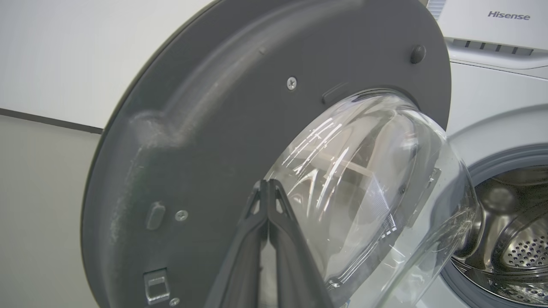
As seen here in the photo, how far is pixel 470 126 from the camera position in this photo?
334 millimetres

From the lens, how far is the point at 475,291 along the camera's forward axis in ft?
1.176

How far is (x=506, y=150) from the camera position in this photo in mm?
311

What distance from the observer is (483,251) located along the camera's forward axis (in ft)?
1.196

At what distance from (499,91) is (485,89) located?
1.9 cm

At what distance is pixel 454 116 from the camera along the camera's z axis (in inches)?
13.36

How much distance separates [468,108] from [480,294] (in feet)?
1.102

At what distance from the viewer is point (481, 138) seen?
12.99 inches

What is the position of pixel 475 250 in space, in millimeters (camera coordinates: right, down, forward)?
(374, 187, 371)

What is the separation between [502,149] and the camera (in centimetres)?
31.4

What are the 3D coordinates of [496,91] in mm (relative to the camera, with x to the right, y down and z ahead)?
(339, -90, 302)

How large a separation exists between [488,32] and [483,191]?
261mm

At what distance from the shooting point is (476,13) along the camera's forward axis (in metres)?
0.313

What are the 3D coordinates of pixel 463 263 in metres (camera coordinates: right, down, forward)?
(0.356, 0.213, 0.377)

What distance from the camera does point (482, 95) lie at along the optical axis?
1.030 ft

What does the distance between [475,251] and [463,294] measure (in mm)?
81

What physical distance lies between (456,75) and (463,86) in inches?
0.84
